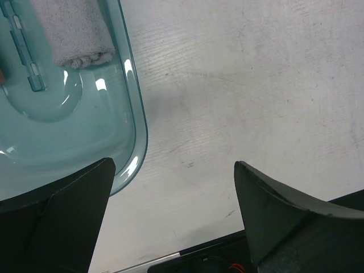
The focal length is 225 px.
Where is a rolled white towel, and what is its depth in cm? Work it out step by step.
Position in the image: (76, 34)
Edges: (47, 39), (102, 18)
Size in pixels = √((102 - 47)² + (39 - 18)²) = 59 px
Physical size ≈ 6.0 cm
Distance = focal length × physical size / size in pixels = 225 × 6.0 / 59 = 22.9 cm
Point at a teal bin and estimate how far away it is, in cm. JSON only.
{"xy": [139, 131], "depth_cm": 22.5}
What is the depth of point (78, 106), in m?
0.28
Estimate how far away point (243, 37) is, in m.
0.29
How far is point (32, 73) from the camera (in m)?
0.27
